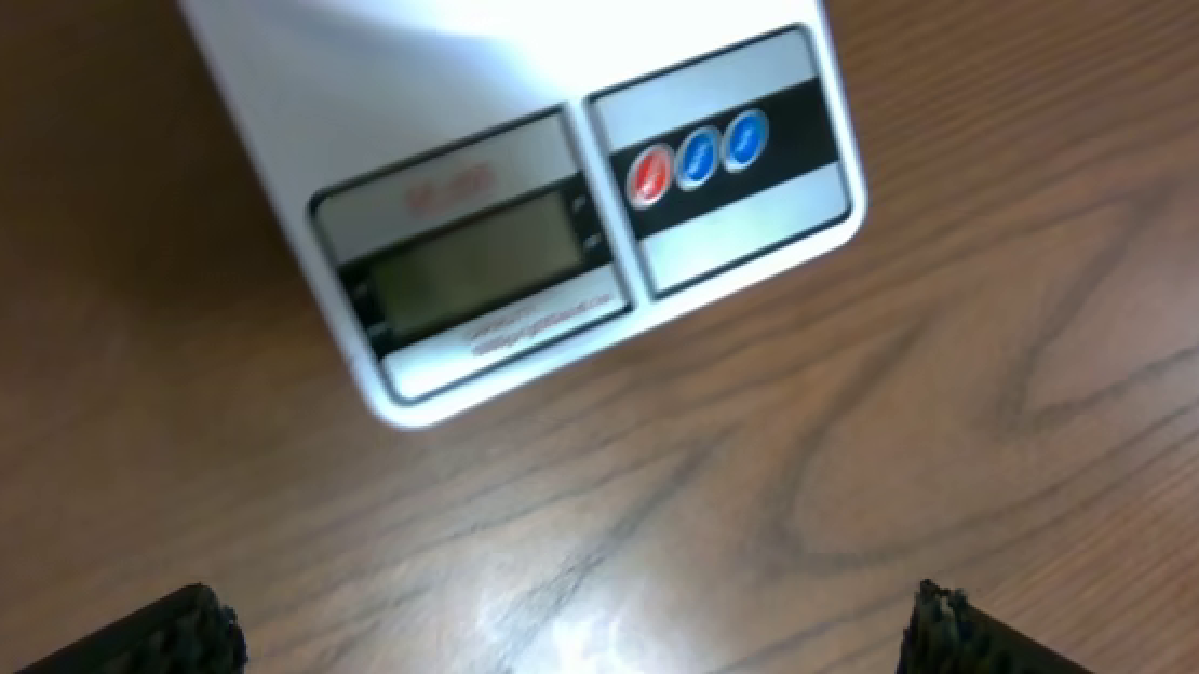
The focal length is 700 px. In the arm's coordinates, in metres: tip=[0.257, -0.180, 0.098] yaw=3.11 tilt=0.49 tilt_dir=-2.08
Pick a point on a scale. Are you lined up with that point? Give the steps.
Scale: pixel (547, 165)
Where the gripper would land: (484, 499)
Gap right in the picture ~ 0.012 m
Gap up in the picture ~ 0.088 m
Picture right, in the arm's axes = (cos(yaw), sin(yaw)) = (cos(3.11), sin(3.11)) = (-1.000, 0.032)
Picture up, in the arm's axes = (-sin(yaw), cos(yaw)) = (-0.032, -1.000)
Move = gap right * picture right + gap up * picture up = 0.012 * (-1.000, 0.032) + 0.088 * (-0.032, -1.000) = (-0.015, -0.088) m
Target = tip + move = (0.257, -0.180) + (-0.015, -0.088) = (0.242, -0.268) m
Length of the move = sqrt((-0.015)**2 + (-0.088)**2) = 0.089 m
Lined up (within 0.02 m)? 0.089 >= 0.02, so no
